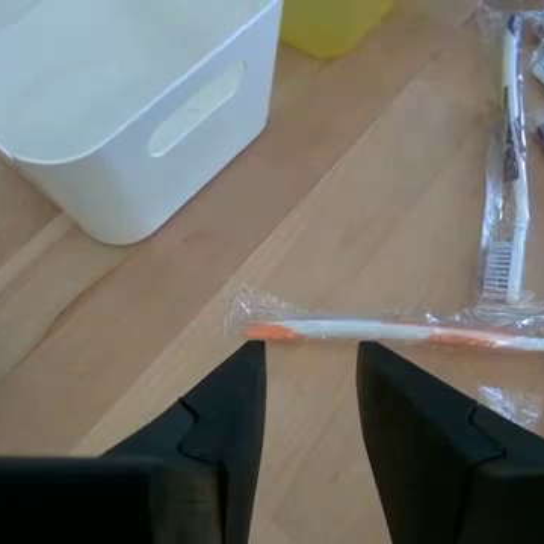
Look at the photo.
> lateral offset of the orange-tipped toothbrush near x=440, y=334 from the gripper fingers?
Right 2.6 inches.
> How far ahead, along the approach direction, is the orange-tipped toothbrush near x=440, y=334 from the gripper fingers?
3.8 inches.
